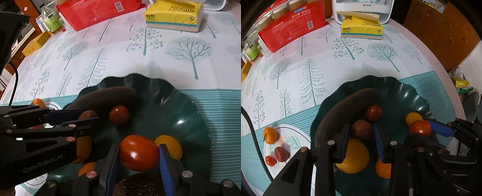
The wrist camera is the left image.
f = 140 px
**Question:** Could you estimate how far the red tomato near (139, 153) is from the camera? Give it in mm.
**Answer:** 101

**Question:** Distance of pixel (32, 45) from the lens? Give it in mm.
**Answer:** 622

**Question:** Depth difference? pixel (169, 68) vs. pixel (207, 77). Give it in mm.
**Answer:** 37

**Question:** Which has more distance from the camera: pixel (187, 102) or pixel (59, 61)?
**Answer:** pixel (59, 61)

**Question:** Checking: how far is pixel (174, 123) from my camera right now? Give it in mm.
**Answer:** 162

